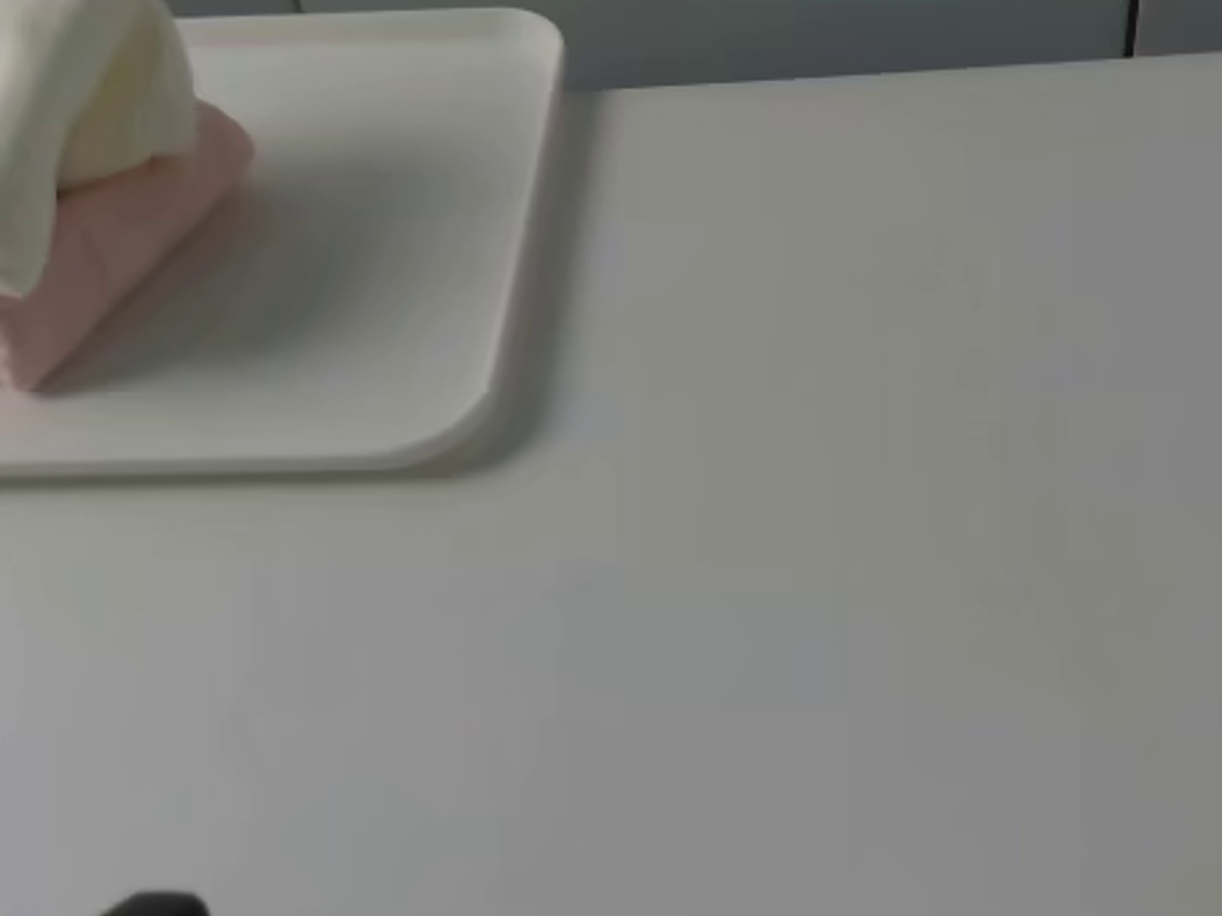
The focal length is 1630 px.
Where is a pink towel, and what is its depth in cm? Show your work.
Position in the image: (124, 224)
Endpoints: (57, 208), (124, 296)
Size in pixels = √((124 - 57)² + (296 - 208)²) = 111 px
True size ≈ 3.9 cm
Distance from the camera = focal length × true size / size in pixels = 1630 × 3.9 / 111 = 57.3 cm
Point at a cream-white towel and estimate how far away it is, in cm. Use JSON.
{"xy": [63, 76], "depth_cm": 52.9}
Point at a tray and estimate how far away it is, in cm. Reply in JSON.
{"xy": [326, 331], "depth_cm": 56.6}
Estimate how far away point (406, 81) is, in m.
0.661
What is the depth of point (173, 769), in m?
0.447
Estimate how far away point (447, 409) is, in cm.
53.9
